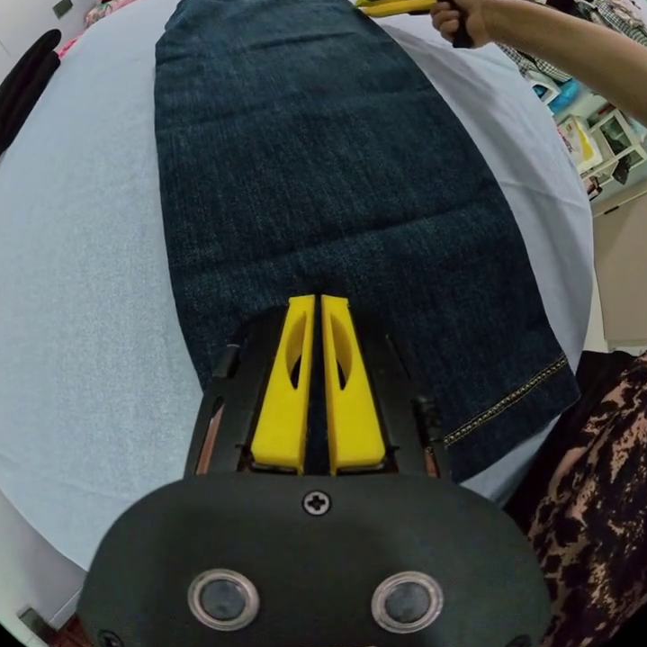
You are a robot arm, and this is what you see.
the surface at (488, 161) depth (m) ... 0.27
the surface at (405, 204) camera distance (m) ... 0.23
the surface at (396, 299) depth estimate (m) ... 0.23
the surface at (425, 138) ↔ the surface at (405, 204) distance (m) ... 0.11
